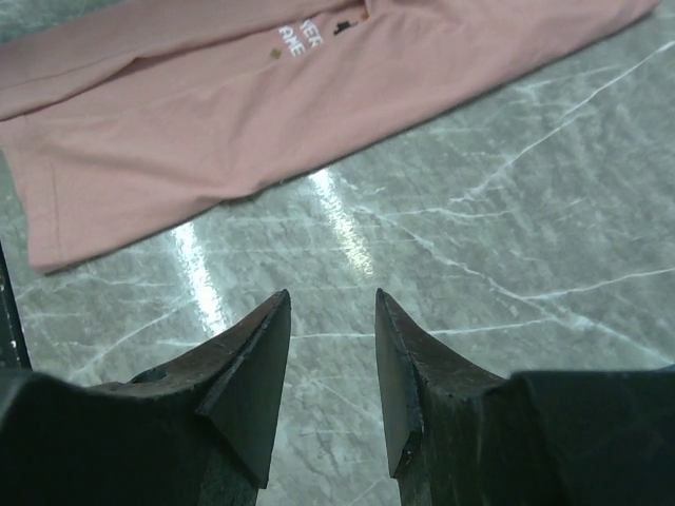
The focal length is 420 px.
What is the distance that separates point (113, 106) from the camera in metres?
0.400

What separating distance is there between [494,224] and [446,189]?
0.052m

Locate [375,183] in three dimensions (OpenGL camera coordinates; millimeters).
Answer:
(27, 60, -375)

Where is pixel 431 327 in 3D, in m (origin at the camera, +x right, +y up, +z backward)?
(0.071, -0.063, -0.343)

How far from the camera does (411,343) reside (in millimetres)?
96

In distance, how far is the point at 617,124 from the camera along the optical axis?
0.384 m

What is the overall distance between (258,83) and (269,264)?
177 millimetres

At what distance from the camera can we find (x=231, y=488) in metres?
0.079

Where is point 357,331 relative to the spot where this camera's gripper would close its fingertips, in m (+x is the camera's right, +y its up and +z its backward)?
(0.015, -0.048, -0.194)

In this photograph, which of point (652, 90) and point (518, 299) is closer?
point (518, 299)

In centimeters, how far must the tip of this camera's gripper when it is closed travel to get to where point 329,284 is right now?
20.5

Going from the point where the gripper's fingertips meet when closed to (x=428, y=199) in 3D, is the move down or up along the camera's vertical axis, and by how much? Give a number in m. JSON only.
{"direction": "up", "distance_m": 0.064}

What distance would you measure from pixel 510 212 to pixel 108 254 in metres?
0.359

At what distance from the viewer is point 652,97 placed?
390mm

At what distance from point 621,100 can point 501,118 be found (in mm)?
117

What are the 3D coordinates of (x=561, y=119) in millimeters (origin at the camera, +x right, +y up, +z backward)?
(203, 123, -386)

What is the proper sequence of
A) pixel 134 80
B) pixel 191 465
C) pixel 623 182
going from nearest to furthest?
1. pixel 191 465
2. pixel 623 182
3. pixel 134 80

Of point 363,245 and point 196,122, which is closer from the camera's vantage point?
point 363,245

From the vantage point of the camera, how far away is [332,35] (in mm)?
411

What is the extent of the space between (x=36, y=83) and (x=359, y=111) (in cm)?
32.4

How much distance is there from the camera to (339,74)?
39.8 centimetres

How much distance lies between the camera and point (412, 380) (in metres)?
0.077

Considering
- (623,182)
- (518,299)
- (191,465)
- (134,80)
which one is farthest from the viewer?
(134,80)

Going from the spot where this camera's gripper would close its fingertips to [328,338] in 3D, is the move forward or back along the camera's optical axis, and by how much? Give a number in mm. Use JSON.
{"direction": "forward", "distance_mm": 193}

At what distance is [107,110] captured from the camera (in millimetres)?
399
